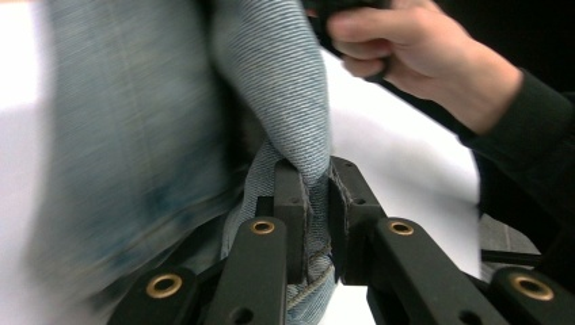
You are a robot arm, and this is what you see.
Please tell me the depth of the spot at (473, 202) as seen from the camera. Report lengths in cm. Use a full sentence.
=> From where the picture was taken, the spot at (473, 202) is about 36.4 centimeters away.
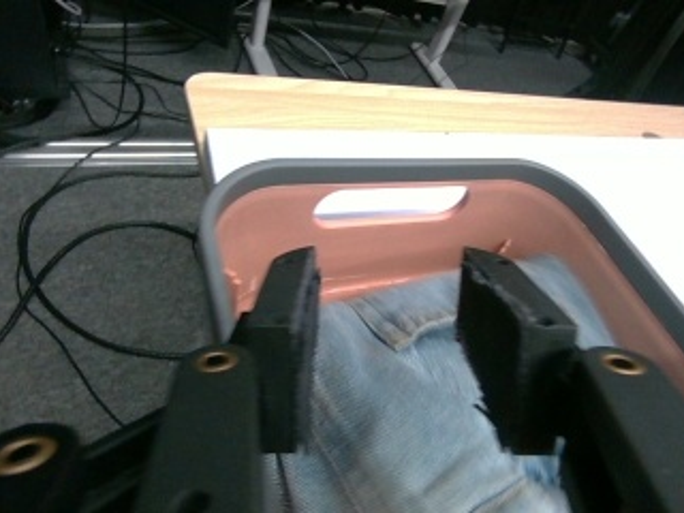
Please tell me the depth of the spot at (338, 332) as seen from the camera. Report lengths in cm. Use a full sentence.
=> From where the picture was taken, the spot at (338, 332) is about 17.6 centimeters away.
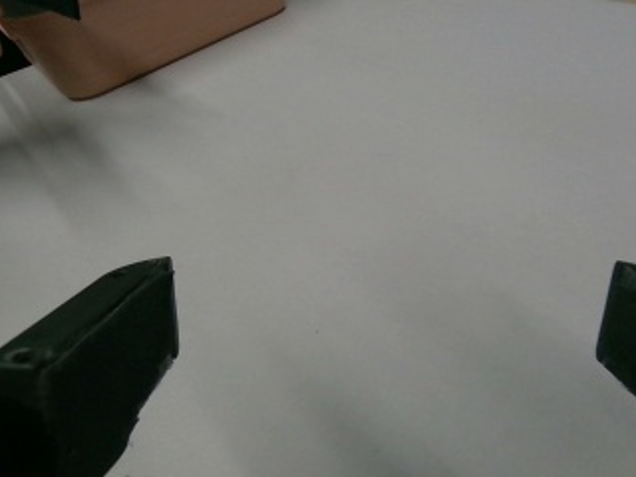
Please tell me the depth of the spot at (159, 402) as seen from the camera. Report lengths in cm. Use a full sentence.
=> From where the picture was taken, the spot at (159, 402) is about 18.3 centimeters away.
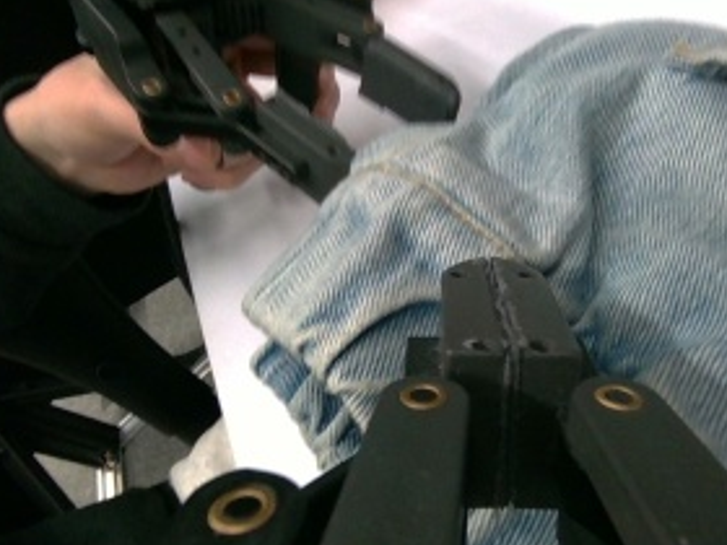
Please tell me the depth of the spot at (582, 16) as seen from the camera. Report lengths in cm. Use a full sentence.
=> From where the picture was taken, the spot at (582, 16) is about 23.7 centimeters away.
